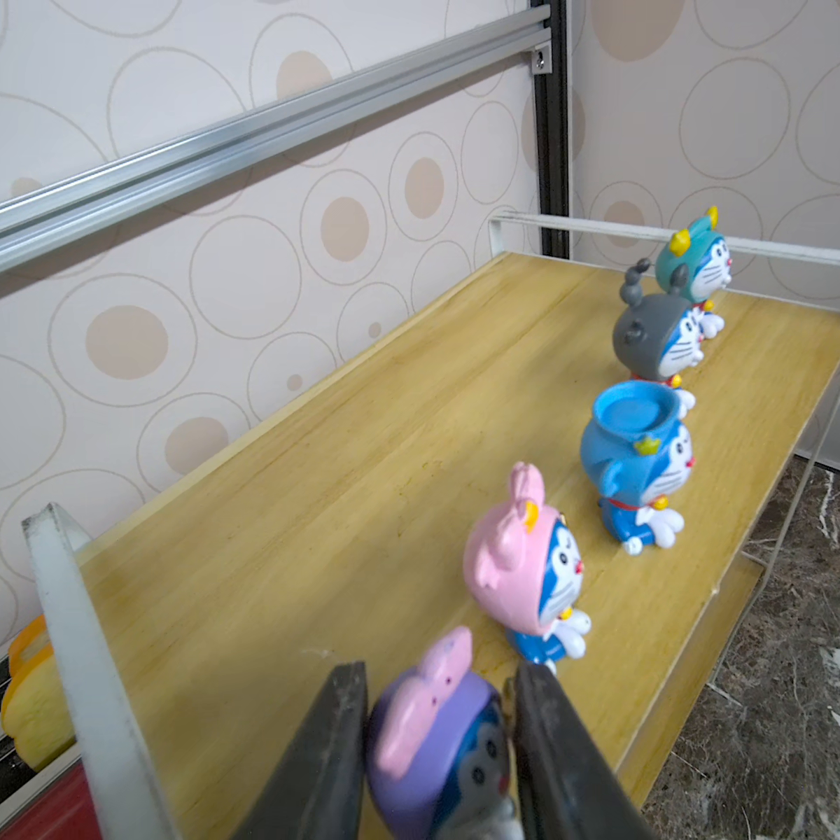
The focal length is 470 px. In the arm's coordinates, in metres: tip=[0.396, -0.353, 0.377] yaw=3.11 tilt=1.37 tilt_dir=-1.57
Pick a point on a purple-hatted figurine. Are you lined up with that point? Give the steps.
Purple-hatted figurine: at (442, 750)
Where the gripper would land if it went straight down: (439, 685)
Gap right in the image: about 0.002 m
Gap up in the image: about -0.015 m
Image right, in the arm's axes = (cos(yaw), sin(yaw)) = (cos(3.11), sin(3.11)) = (-1.000, 0.032)
Image up, in the arm's axes = (-sin(yaw), cos(yaw)) = (-0.032, -1.000)
Move = gap right * image right + gap up * image up = 0.002 * (-1.000, 0.032) + (-0.015) * (-0.032, -1.000) = (-0.002, 0.015) m
New position = tip + move = (0.396, -0.353) + (-0.002, 0.015) = (0.394, -0.338) m
Length of the move = sqrt((-0.002)^2 + 0.015^2) = 0.015 m
Lined up (within 0.02 m)? 0.015 < 0.02, so yes
